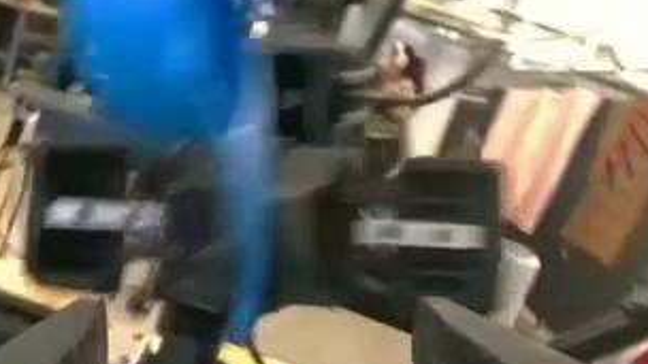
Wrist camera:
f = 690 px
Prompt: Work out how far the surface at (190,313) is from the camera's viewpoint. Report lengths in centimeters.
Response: Approximately 54.0 centimeters.

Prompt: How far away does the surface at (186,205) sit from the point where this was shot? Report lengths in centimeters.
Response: Approximately 23.9 centimeters.

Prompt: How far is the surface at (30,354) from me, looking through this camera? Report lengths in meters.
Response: Approximately 0.077 meters.

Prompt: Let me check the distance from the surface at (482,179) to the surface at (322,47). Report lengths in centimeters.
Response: Approximately 8.2 centimeters.

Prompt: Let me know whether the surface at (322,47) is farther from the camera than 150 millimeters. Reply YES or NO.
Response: YES.

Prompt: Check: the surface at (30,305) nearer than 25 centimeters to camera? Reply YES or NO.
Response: NO.

